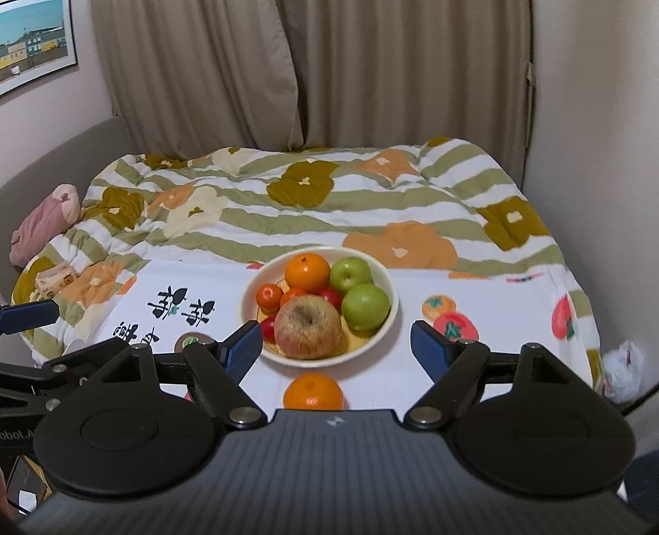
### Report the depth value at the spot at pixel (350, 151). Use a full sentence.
The z-distance from the camera to the spot at pixel (350, 151) is 131.4 cm.

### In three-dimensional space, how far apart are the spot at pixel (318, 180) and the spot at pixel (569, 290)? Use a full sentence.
The vector from the spot at pixel (318, 180) to the spot at pixel (569, 290) has a length of 82.9 cm.

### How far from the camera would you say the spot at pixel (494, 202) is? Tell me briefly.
The depth of the spot at pixel (494, 202) is 88.1 cm.

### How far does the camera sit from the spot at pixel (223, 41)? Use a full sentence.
Measured from the camera, the spot at pixel (223, 41) is 108.4 cm away.

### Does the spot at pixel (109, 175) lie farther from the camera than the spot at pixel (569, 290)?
Yes.

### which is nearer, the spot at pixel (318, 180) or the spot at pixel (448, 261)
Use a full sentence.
Looking at the spot at pixel (318, 180) and the spot at pixel (448, 261), what sits nearer the lens is the spot at pixel (448, 261).

